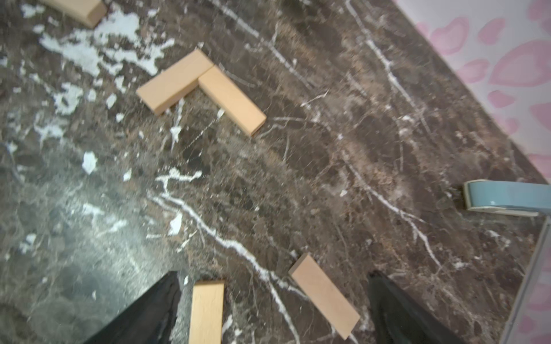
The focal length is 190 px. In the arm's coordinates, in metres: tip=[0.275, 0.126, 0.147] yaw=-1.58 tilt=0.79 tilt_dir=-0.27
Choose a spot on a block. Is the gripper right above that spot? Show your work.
Block: at (307, 273)
Spot straight below the gripper: (245, 255)
Offset right in the image ≈ 0.069 m
Offset up in the image ≈ -0.016 m
Image right, in the arm's axes = (cos(yaw), sin(yaw)) = (cos(-1.58), sin(-1.58)) = (-0.009, -1.000)
Image up, in the arm's axes = (-sin(yaw), cos(yaw)) = (1.000, -0.009)
Move = offset right × image right + offset up × image up = 0.069 × (-0.009, -1.000) + (-0.016) × (1.000, -0.009) = (-0.017, -0.069) m
Goal = tip + move = (0.275, 0.126) + (-0.017, -0.069) = (0.258, 0.057) m
Length of the move = √((-0.017)² + (-0.069)²) = 0.071 m
Lined up (within 0.02 m)? 0.071 ≥ 0.02, so no
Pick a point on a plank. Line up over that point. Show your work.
Plank: at (207, 304)
Spot straight below the gripper: (245, 255)
Offset right in the image ≈ -0.036 m
Offset up in the image ≈ -0.040 m
Image right, in the arm's axes = (cos(yaw), sin(yaw)) = (cos(-1.58), sin(-1.58)) = (-0.009, -1.000)
Image up, in the arm's axes = (-sin(yaw), cos(yaw)) = (1.000, -0.009)
Move = offset right × image right + offset up × image up = -0.036 × (-0.009, -1.000) + (-0.040) × (1.000, -0.009) = (-0.040, 0.036) m
Goal = tip + move = (0.275, 0.126) + (-0.040, 0.036) = (0.235, 0.162) m
Length of the move = √((-0.040)² + 0.036²) = 0.054 m
Already lined up (within 0.02 m)? 0.054 ≥ 0.02, so no
